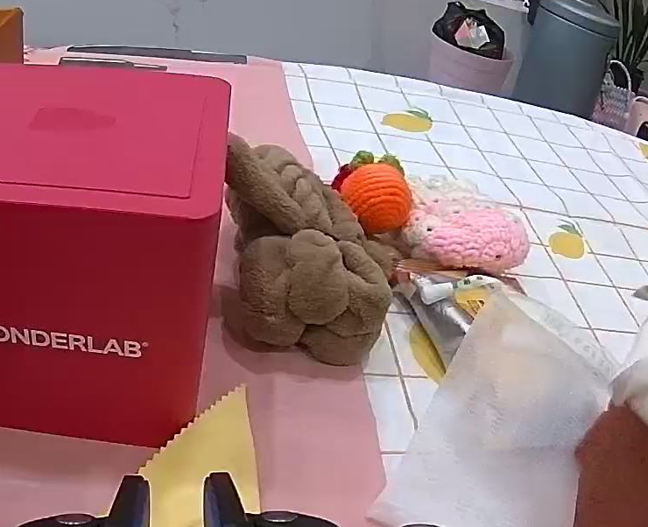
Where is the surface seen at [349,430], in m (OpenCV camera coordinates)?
(0.012, 0.071, 0.278)

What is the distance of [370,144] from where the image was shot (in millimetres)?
516

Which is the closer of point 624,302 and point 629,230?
point 624,302

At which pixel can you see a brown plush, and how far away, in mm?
(304, 267), 281 mm

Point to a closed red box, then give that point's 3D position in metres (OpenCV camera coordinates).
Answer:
[59,274], at (-0.083, 0.003, 0.194)

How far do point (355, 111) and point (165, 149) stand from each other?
0.37 metres

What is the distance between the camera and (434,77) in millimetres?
1565

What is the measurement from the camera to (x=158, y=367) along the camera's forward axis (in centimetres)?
22.6

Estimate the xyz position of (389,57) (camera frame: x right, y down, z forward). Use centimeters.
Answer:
(20.2, -58.5, 180.6)

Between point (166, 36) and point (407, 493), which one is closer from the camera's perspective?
point (407, 493)

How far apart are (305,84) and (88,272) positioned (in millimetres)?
434

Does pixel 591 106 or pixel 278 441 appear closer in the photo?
pixel 278 441

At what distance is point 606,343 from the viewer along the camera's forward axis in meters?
0.38

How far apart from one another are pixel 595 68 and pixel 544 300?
1515 mm

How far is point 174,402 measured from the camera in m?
0.24

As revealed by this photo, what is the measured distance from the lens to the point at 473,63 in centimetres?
146.9

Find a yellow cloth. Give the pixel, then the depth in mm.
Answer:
(211, 451), 239 mm

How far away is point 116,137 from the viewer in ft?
0.70

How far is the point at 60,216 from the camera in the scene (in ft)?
0.59

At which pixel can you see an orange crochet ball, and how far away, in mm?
[376, 191], 358 mm

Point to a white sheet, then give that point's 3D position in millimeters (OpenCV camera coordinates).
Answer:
[486, 432], at (76, 74, 286)

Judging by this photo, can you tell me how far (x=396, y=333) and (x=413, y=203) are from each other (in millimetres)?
86
